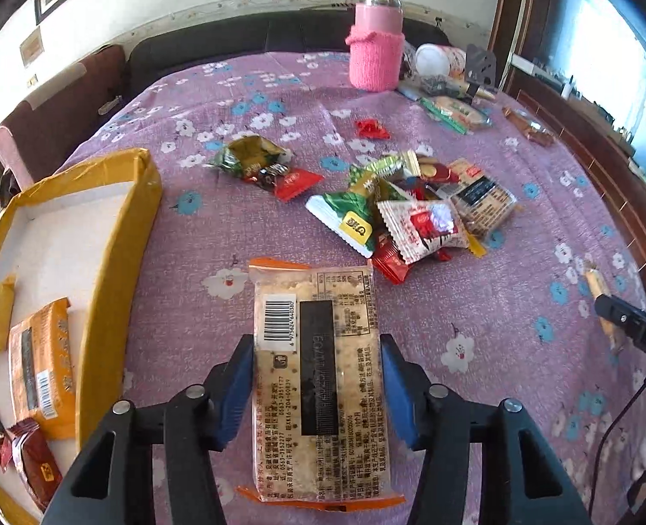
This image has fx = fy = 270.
What is the depth value of point x=126, y=292?
a) 0.6 inches
b) 5.2 inches
c) 1.2 inches
d) 2.5 inches
=> b) 5.2 inches
What is the depth value of point x=478, y=222?
a) 3.1 inches
b) 1.4 inches
c) 6.7 inches
d) 14.7 inches
=> c) 6.7 inches
What is the depth value of point x=315, y=435?
a) 1.0 inches
b) 1.9 inches
c) 3.6 inches
d) 0.5 inches
=> c) 3.6 inches
What is the depth value of point x=275, y=106?
a) 44.0 inches
b) 21.5 inches
c) 90.4 inches
d) 10.5 inches
=> d) 10.5 inches
What is the depth value of point x=257, y=285?
a) 2.4 inches
b) 5.0 inches
=> b) 5.0 inches
What is the depth value of point x=159, y=155?
a) 14.6 inches
b) 5.8 inches
c) 3.6 inches
d) 9.2 inches
=> d) 9.2 inches
Point x=275, y=106 is how far from point x=257, y=285?
a) 4.9 inches
b) 9.3 inches
=> b) 9.3 inches
